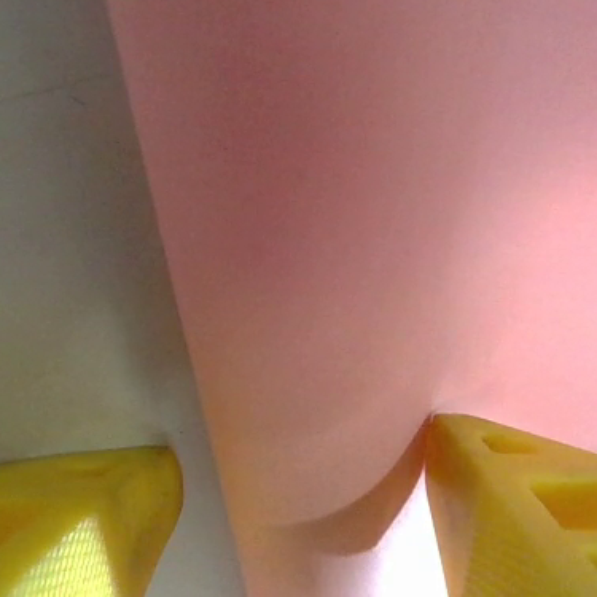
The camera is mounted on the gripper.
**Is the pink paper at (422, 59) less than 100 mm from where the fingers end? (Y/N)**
Y

